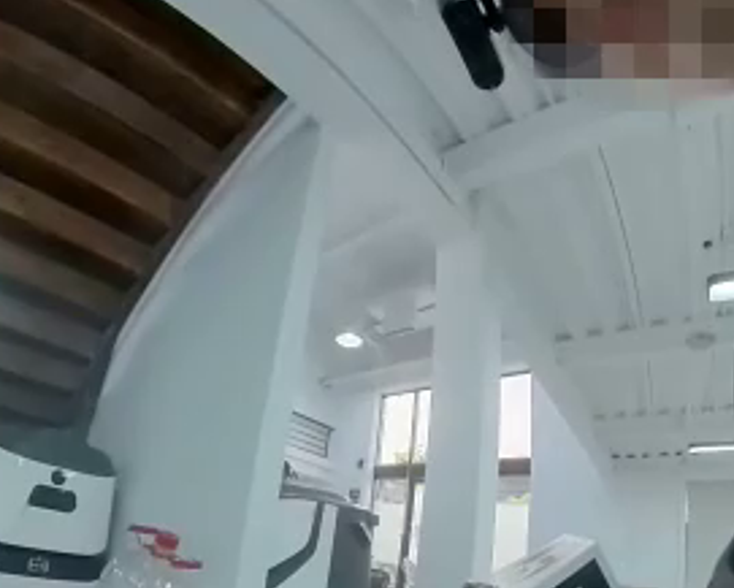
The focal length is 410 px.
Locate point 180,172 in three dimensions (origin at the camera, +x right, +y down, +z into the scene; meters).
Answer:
(-0.767, -0.557, 1.717)

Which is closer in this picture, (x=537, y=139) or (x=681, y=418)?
(x=537, y=139)

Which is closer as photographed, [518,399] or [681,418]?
[681,418]

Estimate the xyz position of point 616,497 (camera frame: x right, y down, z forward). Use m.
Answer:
(3.572, 2.514, 4.834)

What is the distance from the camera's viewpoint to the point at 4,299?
5.206ft

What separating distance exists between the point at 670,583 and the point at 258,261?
19.910 feet

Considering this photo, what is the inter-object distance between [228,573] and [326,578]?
1.983ft

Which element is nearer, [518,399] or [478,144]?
[478,144]

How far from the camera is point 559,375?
10.839 ft

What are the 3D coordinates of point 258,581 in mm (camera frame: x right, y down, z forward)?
(-261, 692, 805)

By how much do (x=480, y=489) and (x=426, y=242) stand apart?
1.54 meters

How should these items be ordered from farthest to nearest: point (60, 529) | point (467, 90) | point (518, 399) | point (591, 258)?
point (518, 399)
point (591, 258)
point (467, 90)
point (60, 529)

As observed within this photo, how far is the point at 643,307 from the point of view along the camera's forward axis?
2.71 meters

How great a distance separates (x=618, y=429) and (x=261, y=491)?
4.84m

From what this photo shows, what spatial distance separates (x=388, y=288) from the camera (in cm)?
299.5

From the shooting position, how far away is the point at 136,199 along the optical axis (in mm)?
1659

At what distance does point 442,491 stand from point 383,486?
255.8cm

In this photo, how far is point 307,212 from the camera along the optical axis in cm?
143.6

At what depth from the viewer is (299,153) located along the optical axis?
5.623 feet

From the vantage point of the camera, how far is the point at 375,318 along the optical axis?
3329 millimetres

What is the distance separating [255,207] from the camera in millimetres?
1714

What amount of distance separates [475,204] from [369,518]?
158.2 centimetres

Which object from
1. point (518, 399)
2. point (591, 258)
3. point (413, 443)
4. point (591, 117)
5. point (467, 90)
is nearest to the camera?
point (591, 117)
